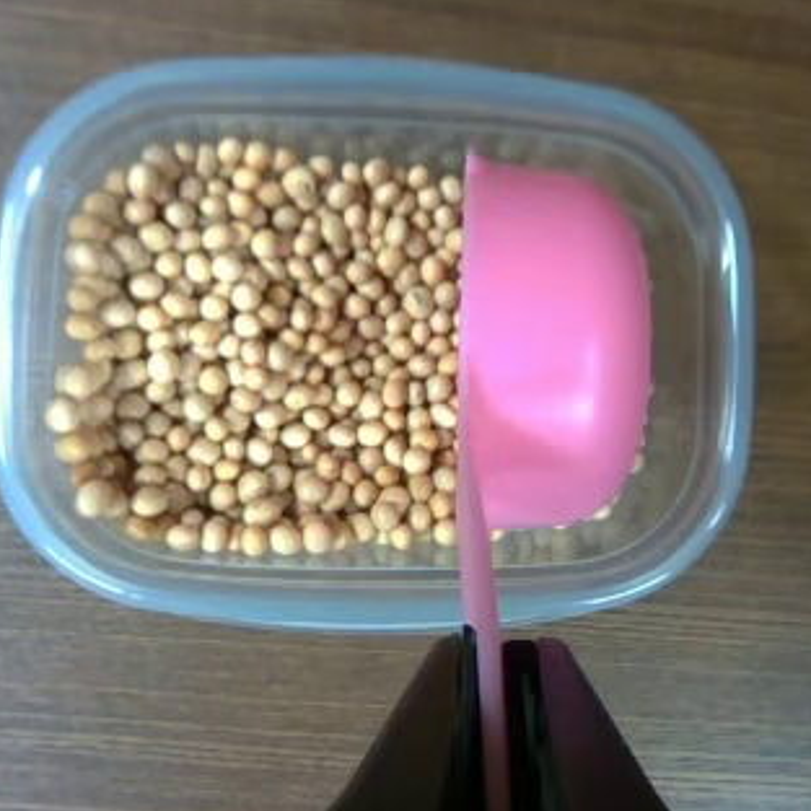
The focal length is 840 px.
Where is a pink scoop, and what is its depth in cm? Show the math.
Location: (558, 351)
Opposite edges: (558, 172), (558, 524)
Apparent span = 524 - 172 = 352 px
Real span ≈ 6.1 cm
Depth = focal length · real span / apparent span = 840 · 6.1 / 352 = 14.6 cm
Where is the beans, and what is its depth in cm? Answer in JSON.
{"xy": [255, 351], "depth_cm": 18.5}
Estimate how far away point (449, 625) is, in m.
0.182
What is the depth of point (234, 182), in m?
0.188
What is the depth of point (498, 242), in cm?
13.6
